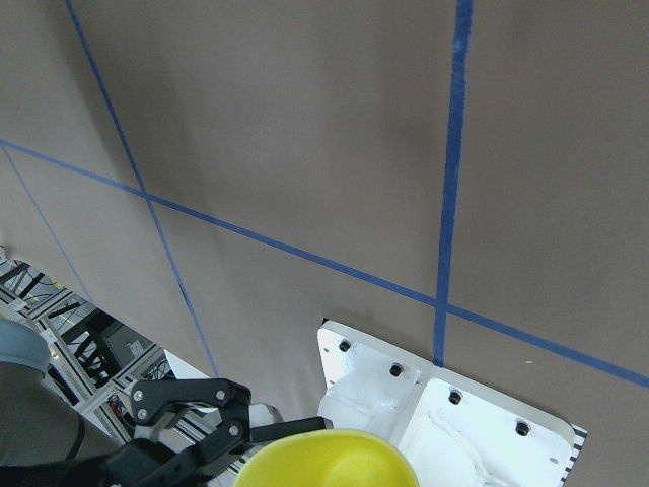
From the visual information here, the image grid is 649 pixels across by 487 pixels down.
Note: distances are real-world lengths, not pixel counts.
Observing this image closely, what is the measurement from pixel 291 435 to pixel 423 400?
23.1 cm

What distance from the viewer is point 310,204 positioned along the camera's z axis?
418 millimetres

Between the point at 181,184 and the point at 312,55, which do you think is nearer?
the point at 312,55

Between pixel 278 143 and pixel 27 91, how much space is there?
432 millimetres

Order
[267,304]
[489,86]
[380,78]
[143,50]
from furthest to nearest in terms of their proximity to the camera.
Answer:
[267,304] → [143,50] → [380,78] → [489,86]

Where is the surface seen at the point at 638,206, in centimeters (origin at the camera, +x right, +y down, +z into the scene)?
(17.4, -2.0, 25.9)

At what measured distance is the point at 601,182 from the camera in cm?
26.3

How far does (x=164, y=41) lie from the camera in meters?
0.41

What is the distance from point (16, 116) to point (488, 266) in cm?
69.8

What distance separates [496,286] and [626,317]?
0.272 feet

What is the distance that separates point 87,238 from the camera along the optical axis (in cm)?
81.6

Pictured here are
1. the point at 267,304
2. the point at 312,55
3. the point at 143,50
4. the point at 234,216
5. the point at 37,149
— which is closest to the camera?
the point at 312,55

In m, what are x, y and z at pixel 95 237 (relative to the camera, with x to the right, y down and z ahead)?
(-0.381, -0.008, 0.789)

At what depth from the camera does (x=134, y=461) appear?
0.25 metres

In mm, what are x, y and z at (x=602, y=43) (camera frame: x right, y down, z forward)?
(135, -96, 226)

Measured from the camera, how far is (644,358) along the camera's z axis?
0.31 metres

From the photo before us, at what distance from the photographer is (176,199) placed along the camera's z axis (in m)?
0.55

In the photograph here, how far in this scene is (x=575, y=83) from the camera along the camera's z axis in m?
0.24

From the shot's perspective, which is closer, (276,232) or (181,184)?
(276,232)

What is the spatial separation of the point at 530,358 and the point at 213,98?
0.34 metres

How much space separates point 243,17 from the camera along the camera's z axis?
1.122ft

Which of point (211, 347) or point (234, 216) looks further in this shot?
point (211, 347)
